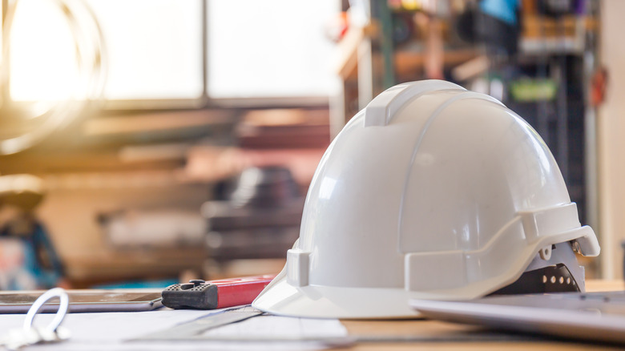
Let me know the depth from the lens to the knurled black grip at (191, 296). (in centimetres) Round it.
The depth is 75 centimetres.
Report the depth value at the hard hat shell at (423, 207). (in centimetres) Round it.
68 centimetres or so.
